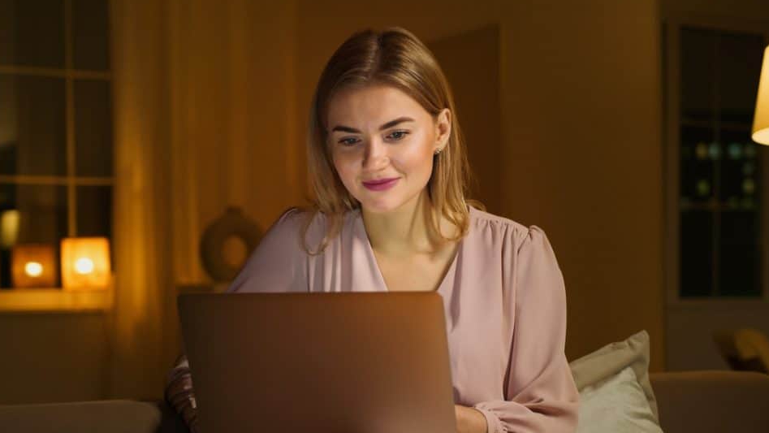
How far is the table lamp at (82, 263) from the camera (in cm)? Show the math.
Endpoints: (85, 236), (85, 290)
Real span: about 25.2 cm
Apparent span = 290 - 236 = 54 px
Focal length: about 1020 px
Distance = focal length * real span / apparent span = 1020 * 25.2 / 54 = 476.0 cm
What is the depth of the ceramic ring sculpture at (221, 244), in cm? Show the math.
Endpoints: (249, 216), (205, 274)
Real span: about 33.3 cm
Apparent span = sqrt((249 - 205)^2 + (274 - 216)^2) = 73 px
Distance = focal length * real span / apparent span = 1020 * 33.3 / 73 = 465.3 cm
